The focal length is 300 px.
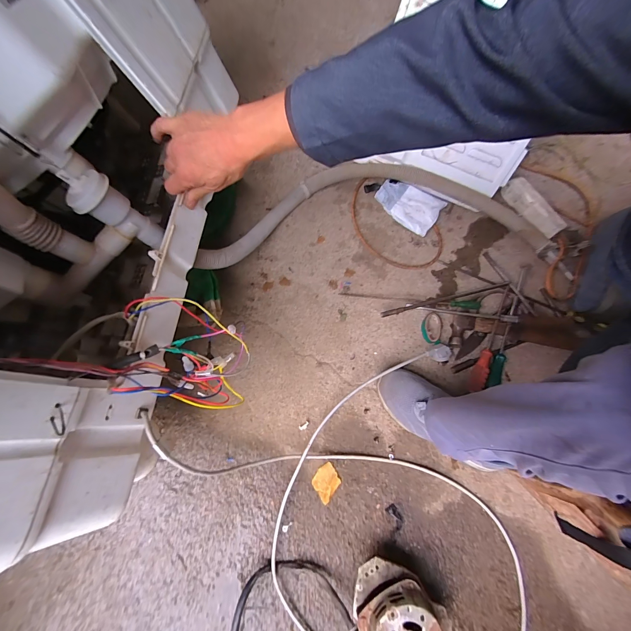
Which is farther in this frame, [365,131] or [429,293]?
[429,293]

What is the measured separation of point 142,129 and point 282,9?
613 millimetres

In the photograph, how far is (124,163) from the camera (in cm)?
62.2

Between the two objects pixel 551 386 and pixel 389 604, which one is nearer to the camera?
pixel 551 386

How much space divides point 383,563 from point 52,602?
1.841ft

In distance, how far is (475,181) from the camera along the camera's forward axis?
688 millimetres

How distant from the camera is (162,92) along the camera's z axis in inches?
15.20

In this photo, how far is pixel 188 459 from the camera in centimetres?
58.1

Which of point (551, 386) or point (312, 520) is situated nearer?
point (551, 386)

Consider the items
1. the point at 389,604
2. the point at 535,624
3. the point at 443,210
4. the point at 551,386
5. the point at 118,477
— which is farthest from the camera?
the point at 443,210

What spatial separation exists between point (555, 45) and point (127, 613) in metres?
0.889

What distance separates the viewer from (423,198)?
72.3 centimetres

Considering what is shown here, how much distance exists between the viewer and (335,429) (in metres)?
0.599

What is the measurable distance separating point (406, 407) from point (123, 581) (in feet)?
1.923

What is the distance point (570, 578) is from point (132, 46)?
103.1 cm

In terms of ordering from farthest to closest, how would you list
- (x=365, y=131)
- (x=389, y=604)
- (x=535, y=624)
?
(x=535, y=624) > (x=389, y=604) > (x=365, y=131)

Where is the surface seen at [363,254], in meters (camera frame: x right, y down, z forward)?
(0.112, -0.144, 0.699)

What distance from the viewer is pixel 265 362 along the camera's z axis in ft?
2.081

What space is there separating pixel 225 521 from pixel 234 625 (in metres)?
0.140

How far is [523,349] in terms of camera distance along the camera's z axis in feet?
2.086

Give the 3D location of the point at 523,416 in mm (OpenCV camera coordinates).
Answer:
(198, 96, 285)

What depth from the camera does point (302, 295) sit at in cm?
67.0

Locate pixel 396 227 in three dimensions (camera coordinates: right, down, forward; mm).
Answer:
(197, -212, 723)
